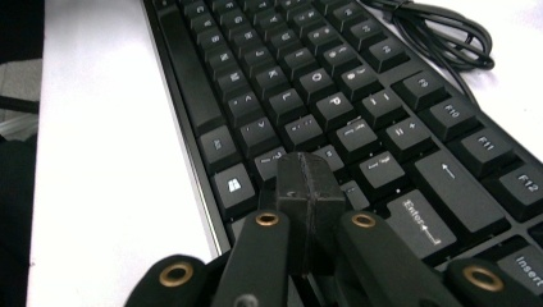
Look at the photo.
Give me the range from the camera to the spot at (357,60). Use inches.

5.8 in.

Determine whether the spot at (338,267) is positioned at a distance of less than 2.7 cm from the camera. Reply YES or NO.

NO.

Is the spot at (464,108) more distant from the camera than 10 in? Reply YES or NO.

NO.

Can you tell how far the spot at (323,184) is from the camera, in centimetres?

7.3 cm.

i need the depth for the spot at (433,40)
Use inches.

6.3 in.

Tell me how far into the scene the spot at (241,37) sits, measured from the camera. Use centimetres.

17.0 cm.

